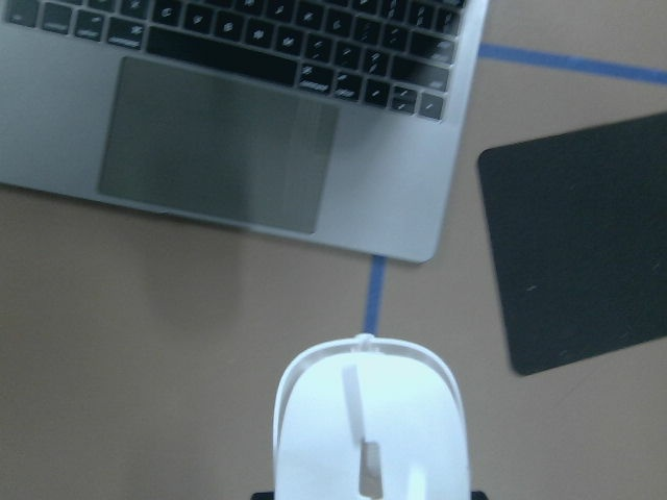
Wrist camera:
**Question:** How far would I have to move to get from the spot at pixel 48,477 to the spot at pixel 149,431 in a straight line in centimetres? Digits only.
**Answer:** 7.0

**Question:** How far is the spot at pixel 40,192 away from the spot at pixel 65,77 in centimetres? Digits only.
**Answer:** 7.2

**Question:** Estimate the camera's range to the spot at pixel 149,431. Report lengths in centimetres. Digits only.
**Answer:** 31.9

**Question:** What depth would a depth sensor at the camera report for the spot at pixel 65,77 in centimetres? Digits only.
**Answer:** 29.2

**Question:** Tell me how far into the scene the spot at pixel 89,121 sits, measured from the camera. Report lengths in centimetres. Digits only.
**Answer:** 29.7

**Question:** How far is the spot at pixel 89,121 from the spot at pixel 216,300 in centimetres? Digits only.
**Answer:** 13.6

